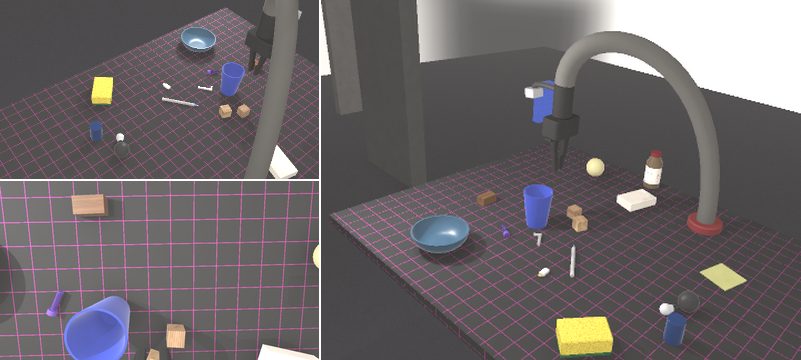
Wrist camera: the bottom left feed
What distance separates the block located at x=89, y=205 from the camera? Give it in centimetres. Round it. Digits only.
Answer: 26
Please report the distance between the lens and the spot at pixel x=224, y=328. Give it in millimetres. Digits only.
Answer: 311
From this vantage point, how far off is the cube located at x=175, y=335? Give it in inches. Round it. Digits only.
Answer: 11
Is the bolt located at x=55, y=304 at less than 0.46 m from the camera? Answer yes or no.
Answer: yes
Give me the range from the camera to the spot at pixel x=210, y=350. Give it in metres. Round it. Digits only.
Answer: 0.32
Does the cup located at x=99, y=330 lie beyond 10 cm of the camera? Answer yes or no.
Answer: yes
